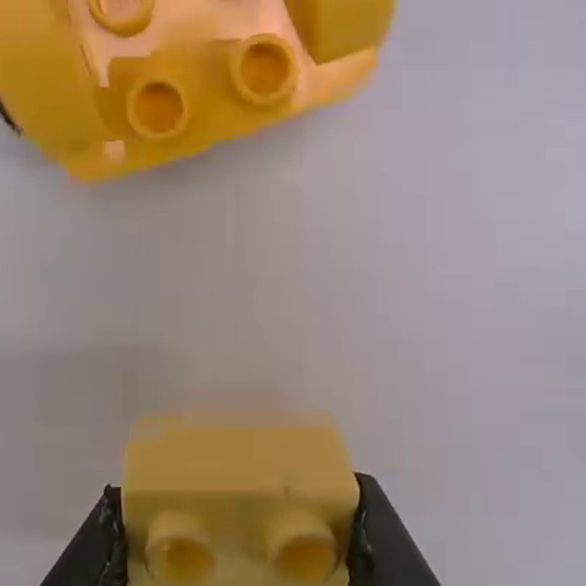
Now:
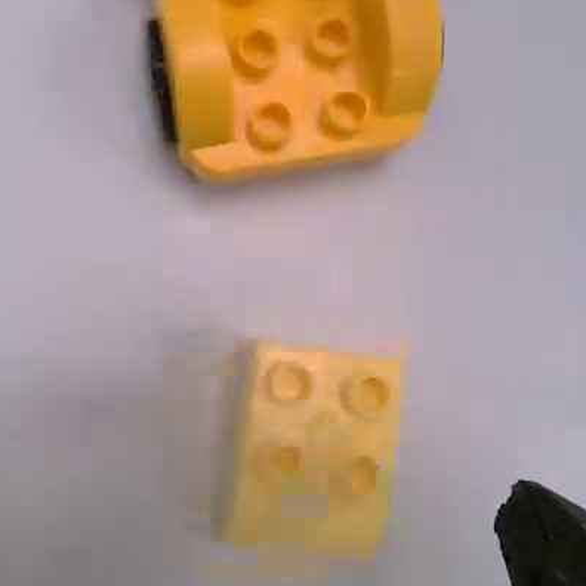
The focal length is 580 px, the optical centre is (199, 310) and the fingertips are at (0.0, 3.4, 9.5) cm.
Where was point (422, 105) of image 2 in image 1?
[374, 39]
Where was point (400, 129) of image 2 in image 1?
[343, 80]
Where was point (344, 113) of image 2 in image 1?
[258, 75]
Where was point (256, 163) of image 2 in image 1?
[143, 162]
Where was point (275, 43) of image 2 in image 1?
out of view
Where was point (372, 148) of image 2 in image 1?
[306, 110]
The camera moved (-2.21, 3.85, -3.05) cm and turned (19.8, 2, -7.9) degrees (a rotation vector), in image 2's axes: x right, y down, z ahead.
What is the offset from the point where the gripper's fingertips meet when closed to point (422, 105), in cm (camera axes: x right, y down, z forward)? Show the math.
Match in image 1: (374, 39)
Lens distortion: small
With the camera's turn undone = (374, 39) rotated by (-19.8, -2, 7.9) degrees = (357, 280)
Shift in y = 280 - 105 = 175 px
Pixels from centre = 280 - 310 = -30 px
Depth = (focal length * move down - pixels from centre * move ahead) / shift = (580 * 3.85 - (-30) * (-3.05)) / 175 = (2233 - 91.5) / 175 = 2141.5 / 175 = 12.2 cm
Right of the camera = (x - centre x) * depth / focal length = (422 - 199) * 12.2 / 580 = 4.7 cm
Down from the camera = (y - centre y) * depth / focal length = (105 - 310) * 12.2 / 580 = -4.3 cm
From the fingertips = (right, down, depth) - fingertips = (4.7, -4.3, 12.2) - (0.0, 3.4, 9.5) = (4.7, -7.7, 2.7) cm
Would closing now pinch that exact spot? no
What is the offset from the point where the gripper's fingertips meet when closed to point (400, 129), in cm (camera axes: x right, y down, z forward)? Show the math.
Match in image 1: (343, 80)
Lens distortion: small
With the camera's turn undone = (343, 80) rotated by (-19.8, -2, 7.9) degrees = (328, 310)
Shift in y = 310 - 129 = 181 px
Pixels from centre = 310 - 310 = 0 px
Depth = (focal length * move down - pixels from centre * move ahead) / shift = (580 * 3.85 - 0 * (-3.05)) / 181 = (2233 - 0) / 181 = 2233 / 181 = 12.3 cm
Right of the camera = (x - centre x) * depth / focal length = (400 - 199) * 12.3 / 580 = 4.3 cm
Down from the camera = (y - centre y) * depth / focal length = (129 - 310) * 12.3 / 580 = -3.8 cm
From the fingertips = (right, down, depth) - fingertips = (4.3, -3.8, 12.3) - (0.0, 3.4, 9.5) = (4.3, -7.2, 2.8) cm
Would closing now pinch that exact spot? no
